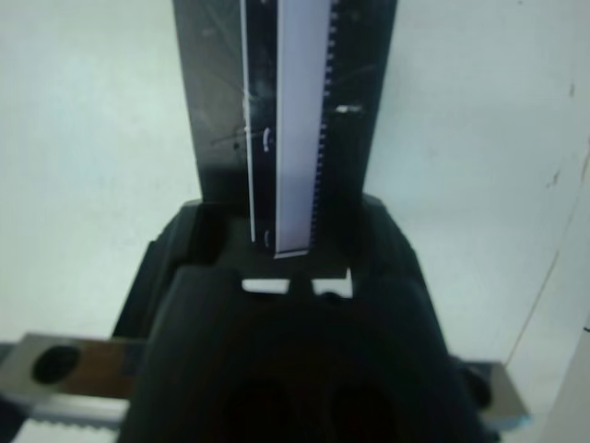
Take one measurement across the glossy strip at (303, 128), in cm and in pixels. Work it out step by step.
Real span ~ 1.3 cm
Edge pixels: (275, 128), (321, 128)
Apparent span = 321 - 275 = 46 px
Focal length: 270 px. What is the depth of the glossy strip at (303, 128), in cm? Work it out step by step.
Depth = focal length * real span / apparent span = 270 * 1.3 / 46 = 7.6 cm
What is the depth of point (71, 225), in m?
0.129
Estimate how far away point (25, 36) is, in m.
0.110
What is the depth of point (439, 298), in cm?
16.6
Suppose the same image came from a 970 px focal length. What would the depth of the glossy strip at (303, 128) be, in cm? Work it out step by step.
Depth = focal length * real span / apparent span = 970 * 1.3 / 46 = 27.4 cm
